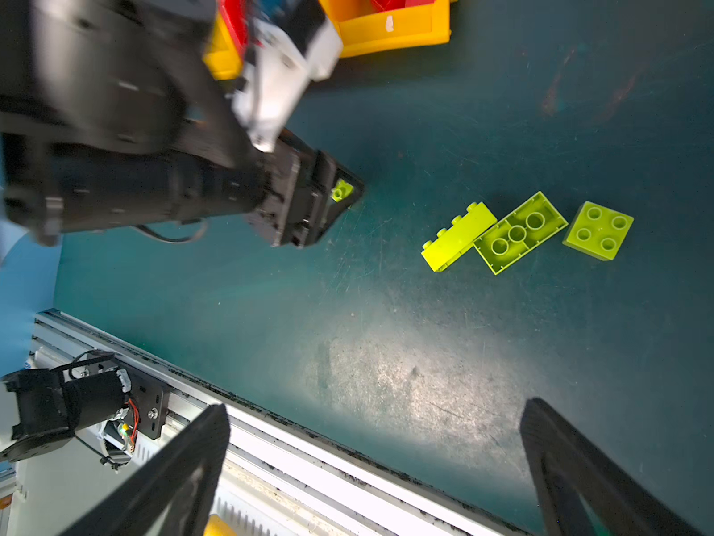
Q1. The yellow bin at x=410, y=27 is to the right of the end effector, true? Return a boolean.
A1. true

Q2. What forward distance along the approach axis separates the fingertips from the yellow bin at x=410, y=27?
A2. 0.273 metres

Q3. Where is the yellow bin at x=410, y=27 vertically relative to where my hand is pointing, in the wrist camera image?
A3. up 0.142 metres

